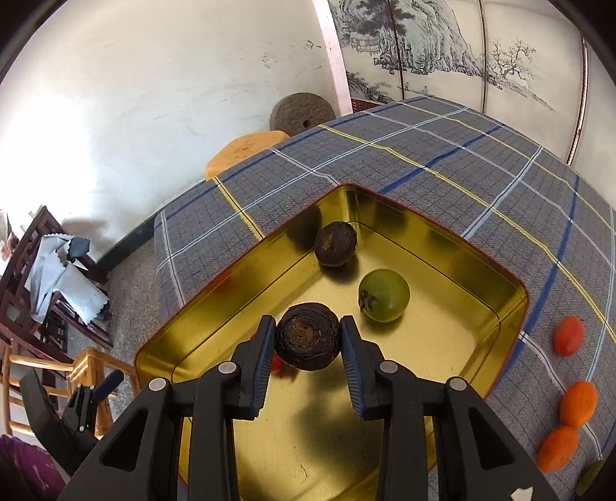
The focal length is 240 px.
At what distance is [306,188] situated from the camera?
0.280 meters

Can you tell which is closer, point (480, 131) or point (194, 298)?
point (194, 298)

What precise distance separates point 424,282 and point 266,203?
19.7cm

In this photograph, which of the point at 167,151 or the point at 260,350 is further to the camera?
the point at 167,151

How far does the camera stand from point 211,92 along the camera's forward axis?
105.5 cm

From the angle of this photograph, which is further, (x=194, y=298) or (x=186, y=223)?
(x=186, y=223)

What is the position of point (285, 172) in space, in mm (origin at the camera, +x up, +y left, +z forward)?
(126, 30, 319)

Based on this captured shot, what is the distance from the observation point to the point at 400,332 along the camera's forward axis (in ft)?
0.518

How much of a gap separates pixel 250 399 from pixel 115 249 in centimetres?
188.7

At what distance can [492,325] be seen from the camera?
0.442 ft

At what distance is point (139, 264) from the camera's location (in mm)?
1311

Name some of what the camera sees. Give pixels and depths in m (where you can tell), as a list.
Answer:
- olive-green fruit (589, 477)
- red-orange oval fruit (568, 335)
- smooth green round fruit (384, 295): 0.146 m
- grey-blue plaid tablecloth (443, 162): 0.262 m
- small red fruit (276, 362)

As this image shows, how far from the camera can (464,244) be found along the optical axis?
0.133 m

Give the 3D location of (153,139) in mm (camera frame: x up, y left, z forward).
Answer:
(736, 925, 1067)

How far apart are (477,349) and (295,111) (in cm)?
156.8

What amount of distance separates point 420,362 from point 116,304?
5.496 ft

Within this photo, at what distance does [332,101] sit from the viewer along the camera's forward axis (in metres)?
1.432

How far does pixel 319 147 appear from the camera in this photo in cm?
34.5
